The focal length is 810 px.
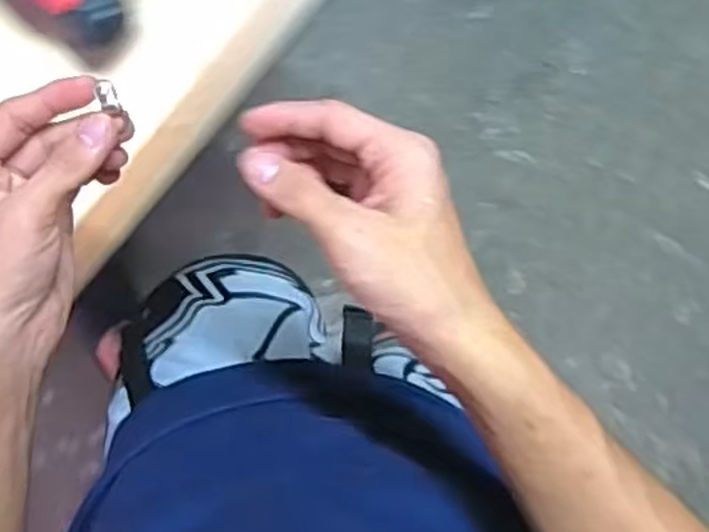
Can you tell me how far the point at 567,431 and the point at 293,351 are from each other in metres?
0.319

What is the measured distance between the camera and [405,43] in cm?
128.0

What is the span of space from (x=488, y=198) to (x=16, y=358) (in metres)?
1.104

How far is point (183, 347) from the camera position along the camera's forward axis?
2.111 ft

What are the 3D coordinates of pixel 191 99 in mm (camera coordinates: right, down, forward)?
(-109, -111, 520)

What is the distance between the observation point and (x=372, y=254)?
332mm

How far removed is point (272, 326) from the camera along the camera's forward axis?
662 millimetres

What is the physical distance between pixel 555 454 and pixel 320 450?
6.32 inches

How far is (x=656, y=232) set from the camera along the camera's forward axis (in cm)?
140.5

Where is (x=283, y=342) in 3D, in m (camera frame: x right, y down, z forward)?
(-0.059, 0.056, 0.644)

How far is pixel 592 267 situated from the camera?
1409mm

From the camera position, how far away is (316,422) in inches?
20.26

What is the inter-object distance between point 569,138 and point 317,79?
41.7cm

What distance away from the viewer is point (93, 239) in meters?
0.533

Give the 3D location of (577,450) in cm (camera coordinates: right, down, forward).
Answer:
(8.1, 6.7, 34.4)

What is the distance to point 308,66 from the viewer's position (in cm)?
135.0
